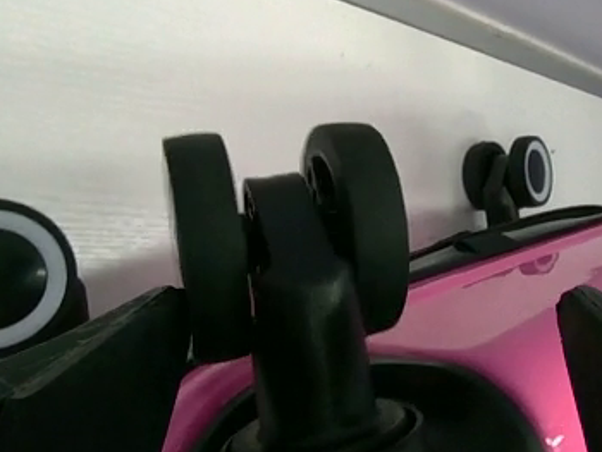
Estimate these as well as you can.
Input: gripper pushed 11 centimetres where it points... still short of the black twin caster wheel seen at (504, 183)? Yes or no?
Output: Yes.
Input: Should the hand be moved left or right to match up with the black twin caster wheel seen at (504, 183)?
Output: Right.
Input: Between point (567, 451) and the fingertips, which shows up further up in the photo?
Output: The fingertips.
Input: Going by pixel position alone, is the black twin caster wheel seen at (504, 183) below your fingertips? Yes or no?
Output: No.
